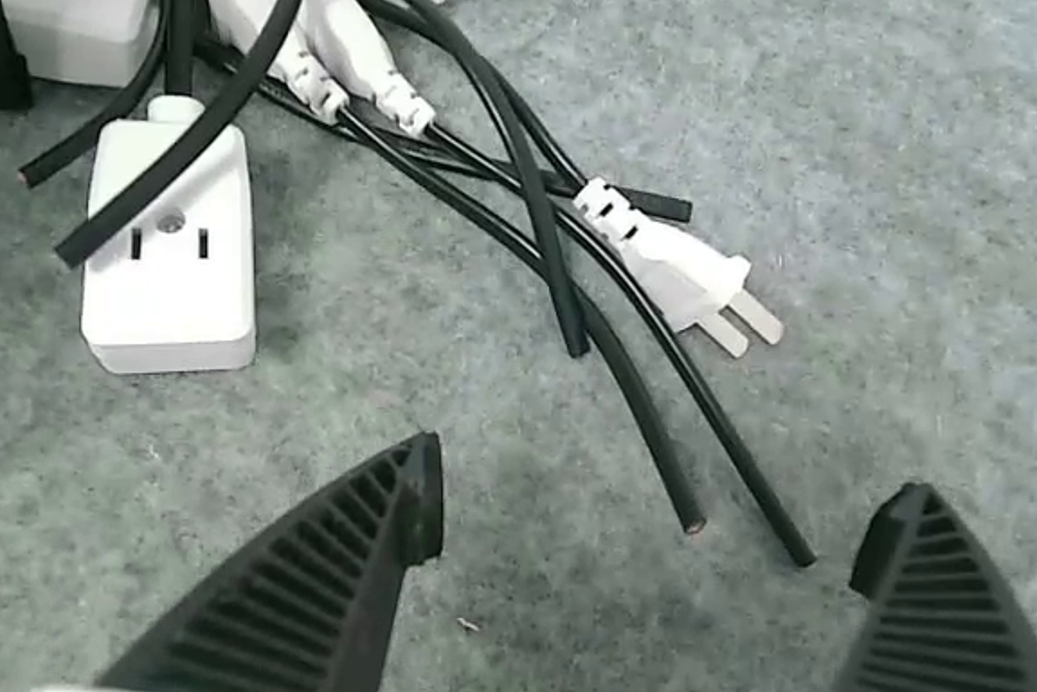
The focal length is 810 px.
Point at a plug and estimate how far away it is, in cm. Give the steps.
Pixel: (679, 265)
Edges: (595, 230), (782, 334)
Size in the image = sqrt((782 - 595)**2 + (334 - 230)**2) = 214 px
Physical size ~ 5.1 cm
Distance = focal length * physical size / size in the image = 810 * 5.1 / 214 = 19.3 cm
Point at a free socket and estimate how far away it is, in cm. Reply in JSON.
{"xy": [168, 251], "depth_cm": 15.4}
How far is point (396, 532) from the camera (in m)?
0.106
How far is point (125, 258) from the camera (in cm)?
15.2
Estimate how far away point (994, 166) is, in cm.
22.6
